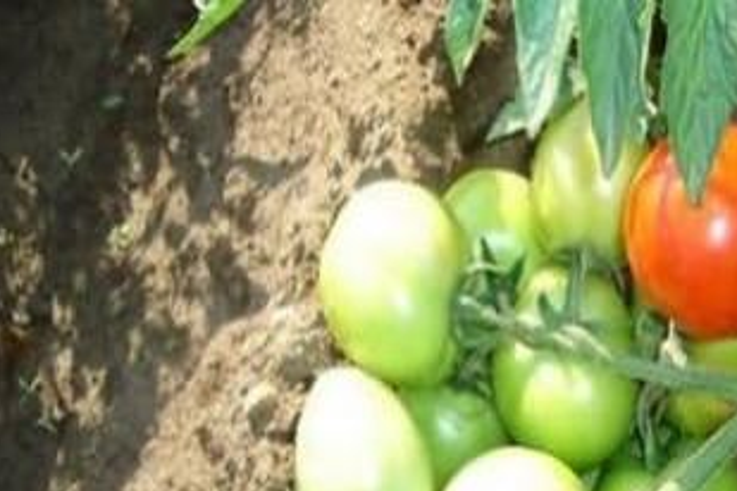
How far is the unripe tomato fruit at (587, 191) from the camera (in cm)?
118.4
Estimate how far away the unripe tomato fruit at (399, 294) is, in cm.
116.4
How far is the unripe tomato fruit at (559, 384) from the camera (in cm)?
117.9
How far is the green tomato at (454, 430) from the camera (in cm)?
119.2
